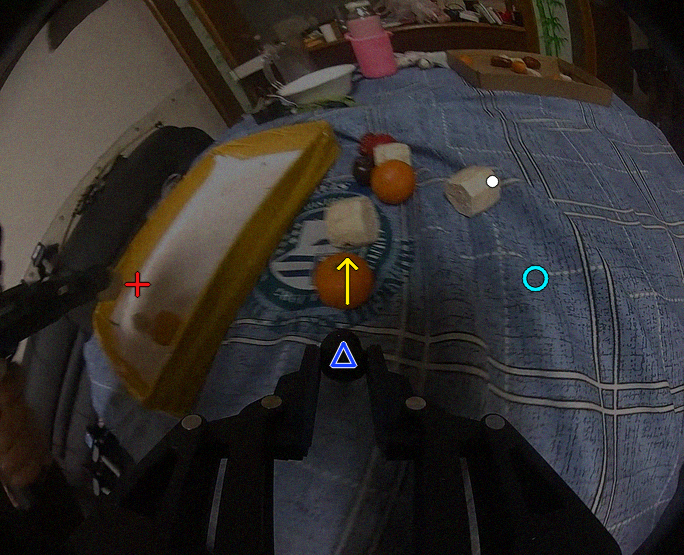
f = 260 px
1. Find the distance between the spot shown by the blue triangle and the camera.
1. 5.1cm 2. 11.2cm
2
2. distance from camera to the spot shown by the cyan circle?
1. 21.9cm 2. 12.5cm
2
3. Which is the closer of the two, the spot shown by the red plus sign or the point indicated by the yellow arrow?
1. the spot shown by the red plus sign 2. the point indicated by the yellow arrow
2
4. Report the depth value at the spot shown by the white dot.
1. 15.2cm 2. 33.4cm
1
